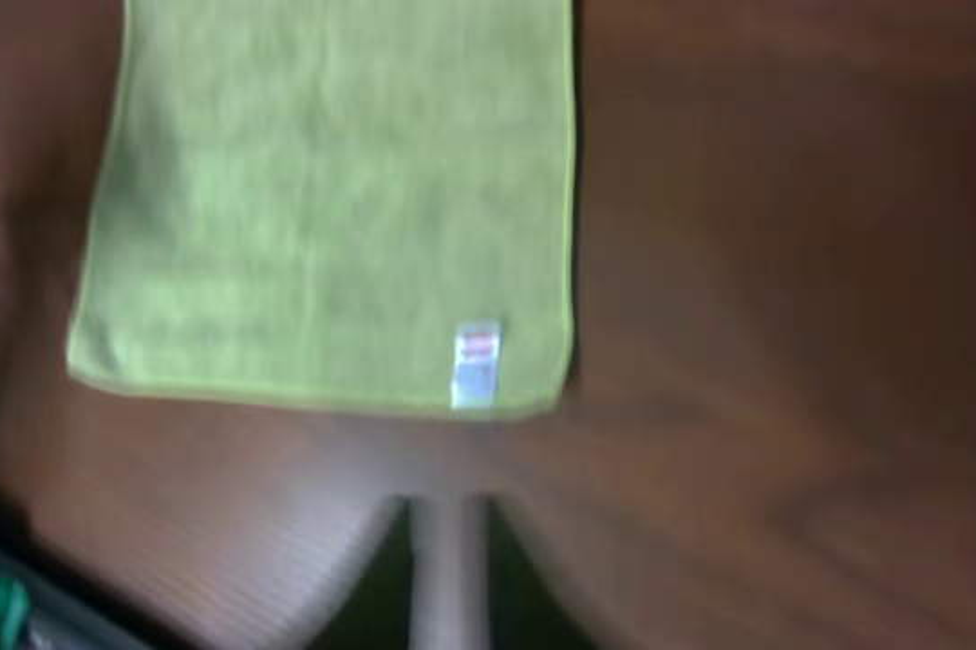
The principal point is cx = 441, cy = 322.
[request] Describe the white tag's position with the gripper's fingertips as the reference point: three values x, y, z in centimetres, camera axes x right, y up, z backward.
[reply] (2.0, 2.8, -20.5)
